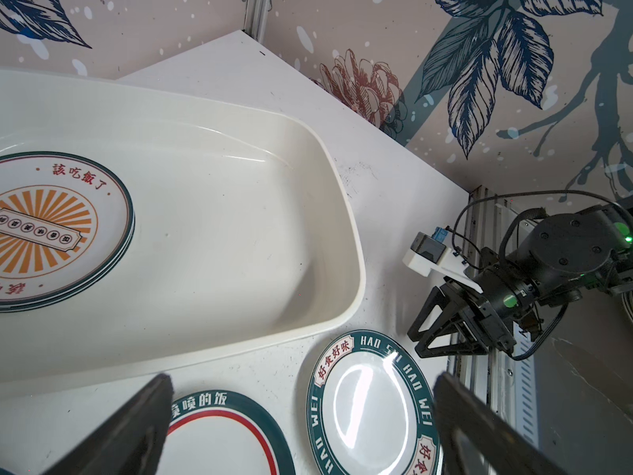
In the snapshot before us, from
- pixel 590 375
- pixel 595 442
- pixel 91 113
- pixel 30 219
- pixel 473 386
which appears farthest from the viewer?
pixel 590 375

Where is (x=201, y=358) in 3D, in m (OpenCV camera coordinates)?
(-0.098, 0.095, 0.223)

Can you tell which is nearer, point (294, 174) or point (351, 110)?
point (294, 174)

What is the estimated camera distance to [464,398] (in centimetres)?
8.2

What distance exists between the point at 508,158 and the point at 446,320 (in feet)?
1.680

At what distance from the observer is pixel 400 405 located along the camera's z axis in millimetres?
368

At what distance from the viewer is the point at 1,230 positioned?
26.6 cm

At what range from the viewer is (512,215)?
0.715m

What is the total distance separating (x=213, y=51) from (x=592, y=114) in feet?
2.570

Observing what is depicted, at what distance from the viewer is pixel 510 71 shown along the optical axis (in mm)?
548

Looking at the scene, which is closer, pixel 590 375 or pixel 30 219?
pixel 30 219

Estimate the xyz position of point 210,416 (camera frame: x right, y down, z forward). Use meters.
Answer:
(-0.110, 0.172, 0.274)

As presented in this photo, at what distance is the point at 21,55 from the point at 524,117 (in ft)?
2.879

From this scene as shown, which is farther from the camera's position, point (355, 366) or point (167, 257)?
point (355, 366)

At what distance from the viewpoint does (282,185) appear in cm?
46.0

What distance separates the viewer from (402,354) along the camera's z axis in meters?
0.390

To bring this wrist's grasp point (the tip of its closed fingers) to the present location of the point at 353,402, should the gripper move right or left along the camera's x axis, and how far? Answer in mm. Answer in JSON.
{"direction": "right", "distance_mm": 52}

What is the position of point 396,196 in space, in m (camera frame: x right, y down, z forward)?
(0.166, -0.081, 0.573)

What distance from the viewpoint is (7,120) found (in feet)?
0.977

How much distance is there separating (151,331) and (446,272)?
1.148 ft

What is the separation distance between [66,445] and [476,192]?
2.824ft

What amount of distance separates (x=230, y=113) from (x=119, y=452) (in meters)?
0.407

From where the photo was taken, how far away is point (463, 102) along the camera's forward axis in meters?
0.620

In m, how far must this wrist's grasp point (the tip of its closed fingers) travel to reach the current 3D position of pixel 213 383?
0.251

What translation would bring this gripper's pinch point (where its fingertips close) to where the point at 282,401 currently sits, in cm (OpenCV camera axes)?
(-3.5, 13.0, 22.1)

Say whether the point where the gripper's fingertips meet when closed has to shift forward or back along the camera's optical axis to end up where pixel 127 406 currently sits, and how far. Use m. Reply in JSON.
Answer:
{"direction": "back", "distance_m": 0.021}

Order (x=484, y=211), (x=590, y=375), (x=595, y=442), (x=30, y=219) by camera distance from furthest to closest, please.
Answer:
(x=484, y=211) > (x=590, y=375) > (x=595, y=442) > (x=30, y=219)
